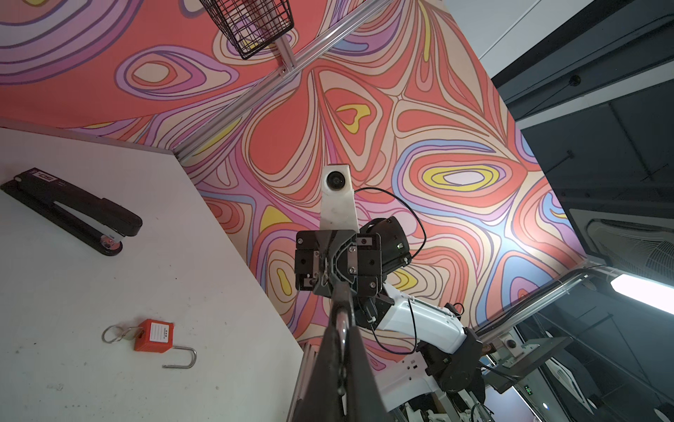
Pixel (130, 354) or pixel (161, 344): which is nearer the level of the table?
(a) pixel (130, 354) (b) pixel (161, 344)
(a)
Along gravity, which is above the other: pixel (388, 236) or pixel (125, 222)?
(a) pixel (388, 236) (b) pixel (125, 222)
(a)
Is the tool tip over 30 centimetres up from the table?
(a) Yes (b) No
(a)
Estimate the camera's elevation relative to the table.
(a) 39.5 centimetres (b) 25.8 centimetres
(a)
